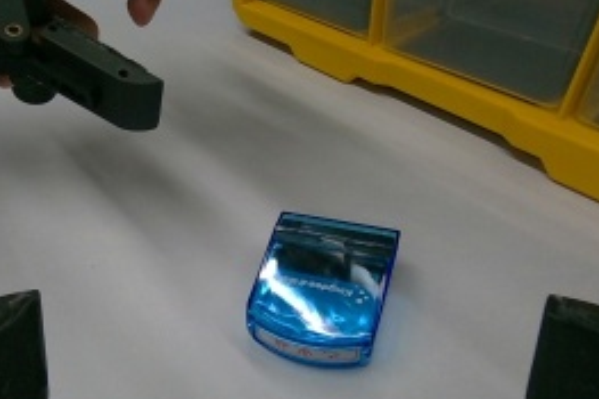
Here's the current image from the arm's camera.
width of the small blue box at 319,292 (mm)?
47 mm.
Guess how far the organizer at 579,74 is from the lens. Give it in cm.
21.5 cm.
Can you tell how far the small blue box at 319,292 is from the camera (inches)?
7.1 in.
